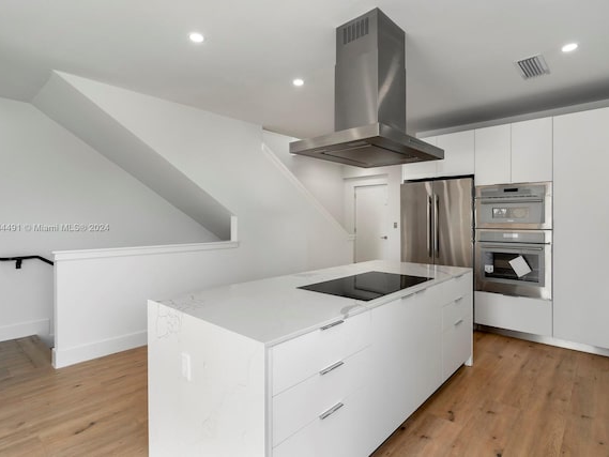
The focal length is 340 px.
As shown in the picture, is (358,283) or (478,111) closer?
(358,283)

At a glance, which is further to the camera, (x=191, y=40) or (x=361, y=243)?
(x=361, y=243)

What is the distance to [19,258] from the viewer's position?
3.58m

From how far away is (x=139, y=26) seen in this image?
2.19m

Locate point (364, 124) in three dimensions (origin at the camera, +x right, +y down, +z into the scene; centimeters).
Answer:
(37, -65, 209)

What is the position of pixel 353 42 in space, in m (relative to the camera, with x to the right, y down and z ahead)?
(0.31, -1.16, 2.10)

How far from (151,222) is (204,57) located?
2598 millimetres

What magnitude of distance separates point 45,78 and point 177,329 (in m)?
2.84

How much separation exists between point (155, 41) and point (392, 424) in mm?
2839

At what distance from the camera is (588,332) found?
298cm

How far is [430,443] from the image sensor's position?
185 cm

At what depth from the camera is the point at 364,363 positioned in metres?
1.60

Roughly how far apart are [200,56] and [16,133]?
7.97 feet

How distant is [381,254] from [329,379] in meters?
4.93

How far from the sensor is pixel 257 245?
169 inches

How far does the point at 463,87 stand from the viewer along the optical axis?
3.10 meters

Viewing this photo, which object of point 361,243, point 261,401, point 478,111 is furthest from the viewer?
point 361,243

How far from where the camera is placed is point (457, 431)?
6.39 ft

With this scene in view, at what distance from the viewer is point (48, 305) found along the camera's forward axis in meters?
3.83

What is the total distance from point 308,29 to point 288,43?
235 mm

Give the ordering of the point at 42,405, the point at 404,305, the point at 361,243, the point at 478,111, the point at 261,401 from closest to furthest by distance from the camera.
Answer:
the point at 261,401, the point at 404,305, the point at 42,405, the point at 478,111, the point at 361,243

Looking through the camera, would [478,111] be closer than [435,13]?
No

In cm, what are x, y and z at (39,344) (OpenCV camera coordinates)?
(-264, 115, 345)
